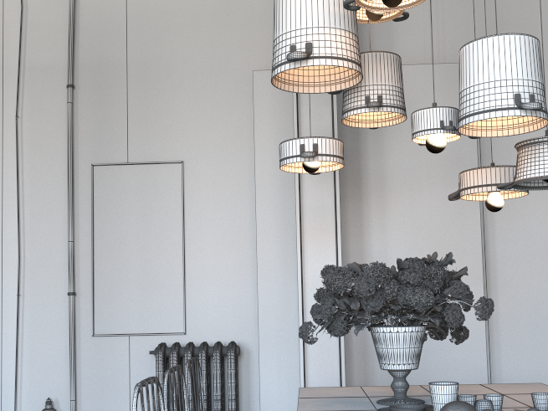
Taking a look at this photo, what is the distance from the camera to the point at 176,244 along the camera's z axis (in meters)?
5.69

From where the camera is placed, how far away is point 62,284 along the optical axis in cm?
570

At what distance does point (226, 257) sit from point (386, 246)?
48.0 inches

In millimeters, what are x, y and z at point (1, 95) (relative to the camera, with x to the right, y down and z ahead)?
(-2157, -870, 5923)

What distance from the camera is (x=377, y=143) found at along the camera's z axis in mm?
5565

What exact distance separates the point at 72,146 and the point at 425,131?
3.48 metres

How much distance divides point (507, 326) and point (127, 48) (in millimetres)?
3629

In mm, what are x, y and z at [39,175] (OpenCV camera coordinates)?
(-1832, -233, 5819)

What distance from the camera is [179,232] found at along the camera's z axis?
570 cm

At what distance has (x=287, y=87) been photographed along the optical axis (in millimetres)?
3544

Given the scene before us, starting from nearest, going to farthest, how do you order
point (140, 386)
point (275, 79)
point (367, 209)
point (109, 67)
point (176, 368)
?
point (140, 386), point (176, 368), point (275, 79), point (367, 209), point (109, 67)

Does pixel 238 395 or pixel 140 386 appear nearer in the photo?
pixel 140 386

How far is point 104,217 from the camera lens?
18.8ft

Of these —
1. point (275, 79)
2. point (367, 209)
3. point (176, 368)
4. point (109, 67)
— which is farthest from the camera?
point (109, 67)

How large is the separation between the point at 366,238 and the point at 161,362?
1738mm

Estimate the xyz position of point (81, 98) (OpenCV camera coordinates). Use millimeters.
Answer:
(-1513, -839, 5888)

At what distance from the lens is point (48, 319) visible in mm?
5660

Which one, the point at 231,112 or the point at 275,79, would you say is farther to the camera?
the point at 231,112

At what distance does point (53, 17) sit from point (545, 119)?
452 cm

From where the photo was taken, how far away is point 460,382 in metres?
5.30

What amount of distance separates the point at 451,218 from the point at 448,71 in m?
1.11

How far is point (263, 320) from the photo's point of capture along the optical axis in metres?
5.42

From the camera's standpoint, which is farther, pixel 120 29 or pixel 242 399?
pixel 120 29
